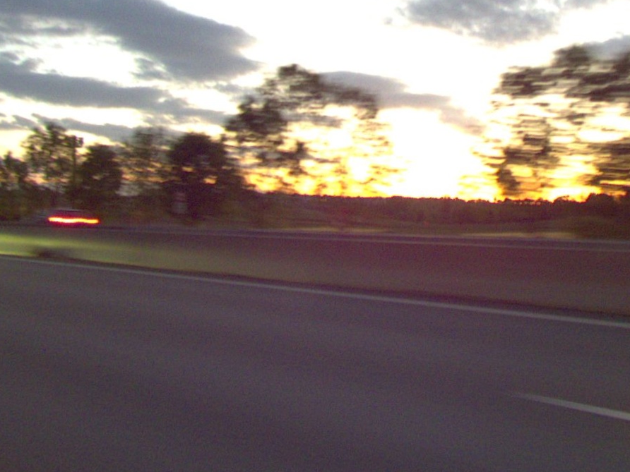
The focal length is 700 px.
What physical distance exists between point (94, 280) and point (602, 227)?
24.0 meters

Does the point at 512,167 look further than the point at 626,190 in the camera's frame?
Yes

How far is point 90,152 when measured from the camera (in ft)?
209

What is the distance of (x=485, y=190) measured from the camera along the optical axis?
124 feet

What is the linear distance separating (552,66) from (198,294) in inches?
1068

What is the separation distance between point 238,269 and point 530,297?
21.1 feet

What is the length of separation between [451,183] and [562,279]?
29.4m

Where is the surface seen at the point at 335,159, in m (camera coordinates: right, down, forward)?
(1.26, -4.48, 41.89)

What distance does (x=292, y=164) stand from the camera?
51475 millimetres

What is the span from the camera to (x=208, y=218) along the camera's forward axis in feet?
183

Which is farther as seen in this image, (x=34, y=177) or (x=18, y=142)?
(x=34, y=177)

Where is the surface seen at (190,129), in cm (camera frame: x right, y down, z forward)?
(-926, -779, 5294)

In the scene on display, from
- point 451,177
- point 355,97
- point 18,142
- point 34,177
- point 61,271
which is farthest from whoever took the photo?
point 34,177

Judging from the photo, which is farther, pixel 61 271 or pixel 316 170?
pixel 316 170

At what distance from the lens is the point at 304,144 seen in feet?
162

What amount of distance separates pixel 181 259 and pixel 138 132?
44666 mm

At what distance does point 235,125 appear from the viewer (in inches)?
1951

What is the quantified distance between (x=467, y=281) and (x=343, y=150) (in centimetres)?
3131

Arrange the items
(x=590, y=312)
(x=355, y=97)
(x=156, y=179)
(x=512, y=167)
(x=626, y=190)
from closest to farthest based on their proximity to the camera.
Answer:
(x=590, y=312)
(x=626, y=190)
(x=512, y=167)
(x=355, y=97)
(x=156, y=179)

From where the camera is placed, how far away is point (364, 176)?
40.5 metres

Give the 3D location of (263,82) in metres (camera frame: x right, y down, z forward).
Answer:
(-3.36, -9.69, 45.44)

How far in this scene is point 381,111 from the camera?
4110cm

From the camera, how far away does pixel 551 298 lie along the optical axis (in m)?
9.61
